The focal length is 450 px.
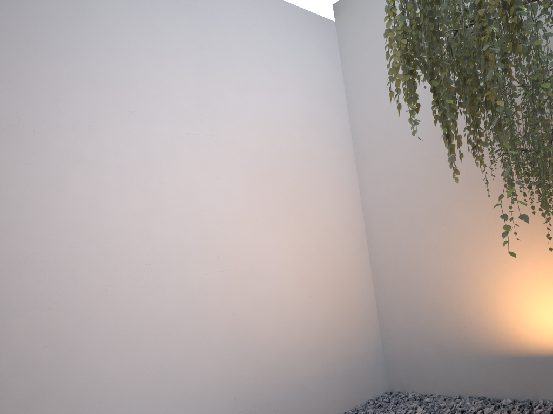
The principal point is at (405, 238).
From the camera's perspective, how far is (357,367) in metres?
3.54

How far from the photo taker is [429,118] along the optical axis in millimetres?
3383

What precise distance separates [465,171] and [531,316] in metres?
1.09

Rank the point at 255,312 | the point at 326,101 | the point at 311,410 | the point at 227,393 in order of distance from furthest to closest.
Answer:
the point at 326,101 > the point at 311,410 > the point at 255,312 > the point at 227,393

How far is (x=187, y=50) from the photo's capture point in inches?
114

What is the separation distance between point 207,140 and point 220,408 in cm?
166

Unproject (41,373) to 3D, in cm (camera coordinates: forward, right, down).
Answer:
(209, -166, 63)

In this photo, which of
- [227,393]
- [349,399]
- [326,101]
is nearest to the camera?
[227,393]

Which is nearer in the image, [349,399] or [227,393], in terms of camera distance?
[227,393]

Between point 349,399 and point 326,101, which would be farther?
point 326,101

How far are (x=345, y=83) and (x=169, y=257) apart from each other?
2.13 metres

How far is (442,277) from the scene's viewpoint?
3.36 metres

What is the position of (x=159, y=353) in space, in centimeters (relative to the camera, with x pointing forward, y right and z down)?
(248, -133, 63)

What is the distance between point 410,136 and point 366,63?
0.80 metres

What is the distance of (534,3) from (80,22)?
2447 mm

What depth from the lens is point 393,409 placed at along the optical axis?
3.26 meters

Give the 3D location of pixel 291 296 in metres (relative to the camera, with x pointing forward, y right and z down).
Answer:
(3.19, -0.78, 0.41)

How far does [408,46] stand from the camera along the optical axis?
1.63 metres

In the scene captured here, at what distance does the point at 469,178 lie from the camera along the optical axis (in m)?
3.18

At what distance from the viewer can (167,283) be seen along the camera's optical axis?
101 inches

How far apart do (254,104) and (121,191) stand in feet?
3.67

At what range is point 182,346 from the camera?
2.58 meters

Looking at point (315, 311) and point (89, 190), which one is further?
point (315, 311)
